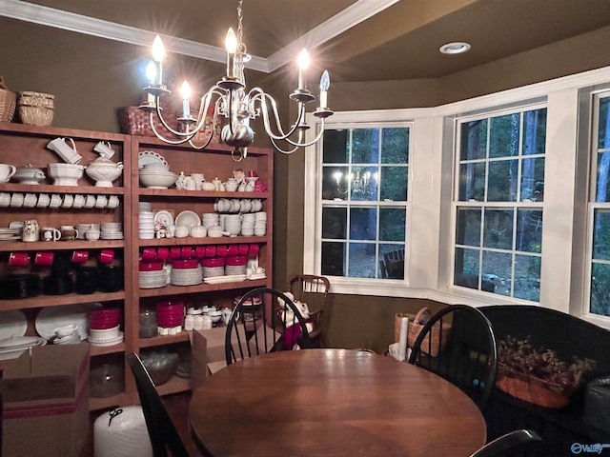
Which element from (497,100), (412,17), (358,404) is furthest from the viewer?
(497,100)

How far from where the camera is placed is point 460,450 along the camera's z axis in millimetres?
1092

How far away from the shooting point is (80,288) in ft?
8.53

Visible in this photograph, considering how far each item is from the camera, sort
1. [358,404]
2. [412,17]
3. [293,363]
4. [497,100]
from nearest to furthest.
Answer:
[358,404], [293,363], [412,17], [497,100]

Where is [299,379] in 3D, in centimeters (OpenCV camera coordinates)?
(-2, 57, 154)

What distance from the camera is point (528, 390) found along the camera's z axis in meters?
2.06

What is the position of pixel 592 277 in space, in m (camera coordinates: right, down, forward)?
(1.62, 0.28, 2.28)

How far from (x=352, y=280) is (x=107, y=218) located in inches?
74.0

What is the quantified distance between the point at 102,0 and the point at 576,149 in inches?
113

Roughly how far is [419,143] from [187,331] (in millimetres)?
2216

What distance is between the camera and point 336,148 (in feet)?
10.7

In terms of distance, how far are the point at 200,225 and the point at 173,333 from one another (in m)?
0.83

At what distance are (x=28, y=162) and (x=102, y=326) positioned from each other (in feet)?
3.80

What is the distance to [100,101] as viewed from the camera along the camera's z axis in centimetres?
279

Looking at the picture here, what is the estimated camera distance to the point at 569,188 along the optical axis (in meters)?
2.27

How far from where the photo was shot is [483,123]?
2.82 meters

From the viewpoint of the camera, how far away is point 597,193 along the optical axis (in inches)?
89.0

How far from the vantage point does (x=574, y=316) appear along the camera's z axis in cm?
217

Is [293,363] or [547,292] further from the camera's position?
[547,292]

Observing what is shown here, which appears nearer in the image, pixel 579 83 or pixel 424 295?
pixel 579 83

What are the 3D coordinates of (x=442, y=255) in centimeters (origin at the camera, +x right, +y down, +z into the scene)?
(102, 20, 300)

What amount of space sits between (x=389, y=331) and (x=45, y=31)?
3152 millimetres

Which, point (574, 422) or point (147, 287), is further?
point (147, 287)
